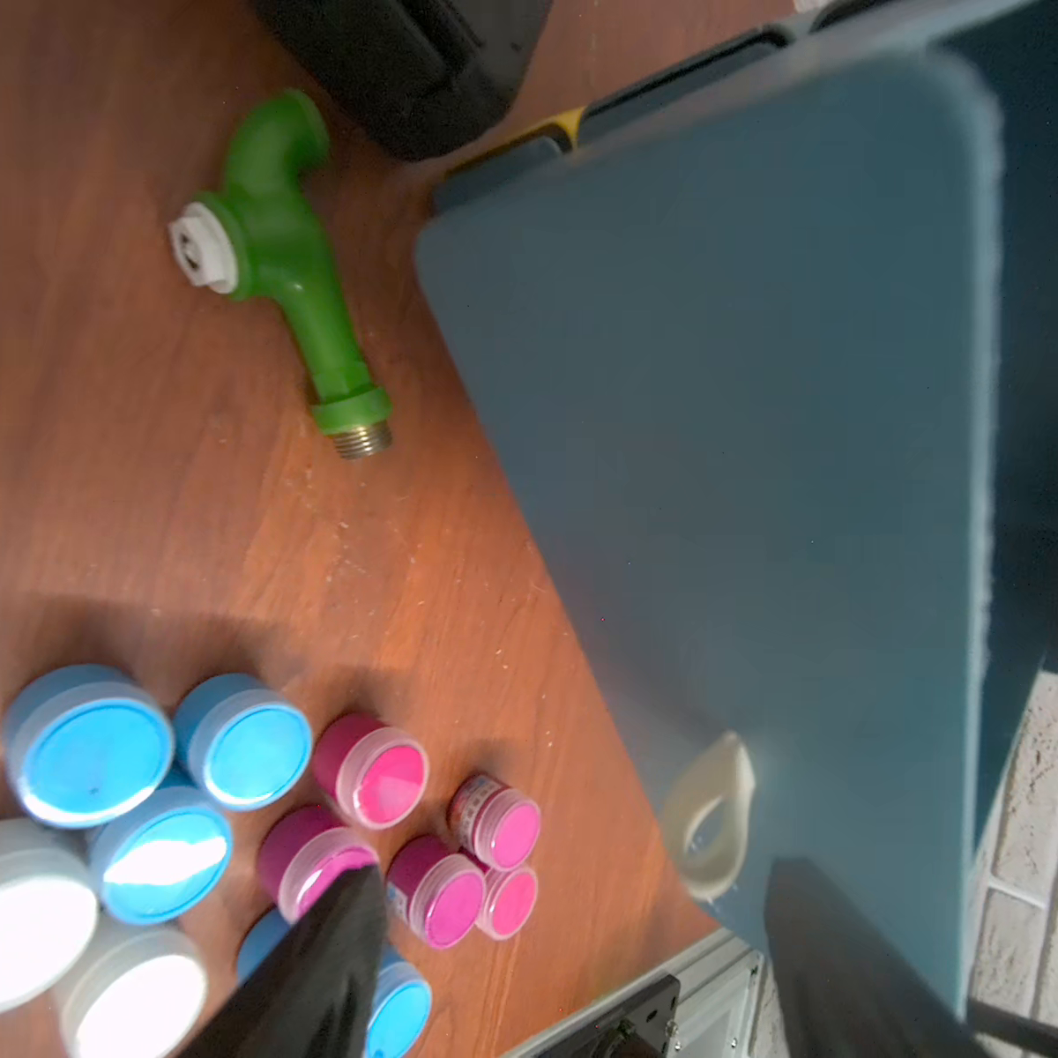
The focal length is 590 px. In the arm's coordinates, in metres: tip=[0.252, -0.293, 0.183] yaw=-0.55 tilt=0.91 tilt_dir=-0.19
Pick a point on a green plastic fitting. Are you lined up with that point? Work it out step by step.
Green plastic fitting: pixel (289, 264)
Going straight down, the gripper lands at: (200, 642)
Error right in the picture ≈ 0.029 m
Error up in the picture ≈ 0.114 m
Picture right, in the arm's axes = (cos(yaw), sin(yaw)) = (cos(-0.55), sin(-0.55)) = (0.853, -0.523)
Picture up, in the arm's axes = (-sin(yaw), cos(yaw)) = (0.523, 0.853)
Move = error right × picture right + error up × picture up = 0.029 × (0.853, -0.523) + 0.114 × (0.523, 0.853) = (0.084, 0.082) m
Target = tip + move = (0.252, -0.293) + (0.084, 0.082) = (0.336, -0.211) m
Distance to move = √(0.084² + 0.082²) = 0.117 m
Lined up (within 0.02 m)? 0.117 ≥ 0.02, so no
